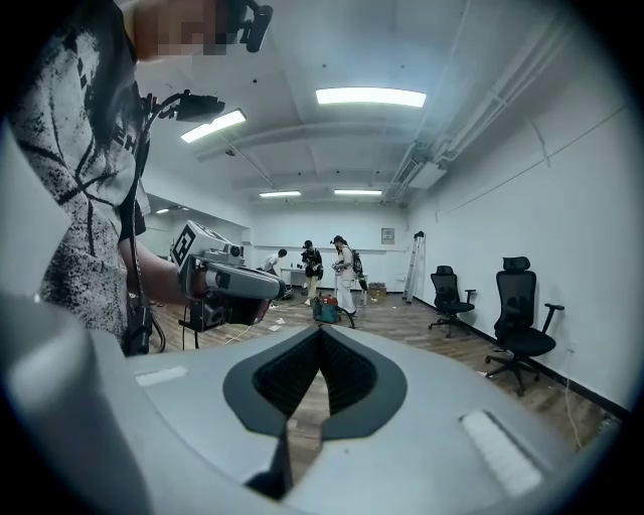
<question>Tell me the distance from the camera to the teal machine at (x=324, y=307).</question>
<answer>2.44 m.</answer>
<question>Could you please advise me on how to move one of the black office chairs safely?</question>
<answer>Hold it by the backrest and roll it slowly on its casters, keeping clear of the cable on the floor near the wall.</answer>
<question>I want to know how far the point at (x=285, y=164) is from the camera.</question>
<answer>3.49 m.</answer>
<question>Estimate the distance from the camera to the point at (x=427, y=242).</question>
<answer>3.50 m.</answer>
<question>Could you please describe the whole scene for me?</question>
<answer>This is a large indoor room with white walls, a wood-look floor and bright rectangular ceiling lights. A person in a black-and-white patterned shirt stands close on the left holding a handheld device, while other people are busy further back. Black office chairs stand along the right wall, and a ladder leans further back.</answer>
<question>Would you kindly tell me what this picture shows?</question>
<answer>It shows a fisheye view from a gripper in a white-walled room, with a person holding a device close by on the left and several people working in the background.</answer>
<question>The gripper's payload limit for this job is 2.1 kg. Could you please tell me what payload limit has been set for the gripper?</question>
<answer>The payload limit for the gripper is 2.1 kg.</answer>
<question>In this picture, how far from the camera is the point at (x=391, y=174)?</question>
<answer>3.57 m.</answer>
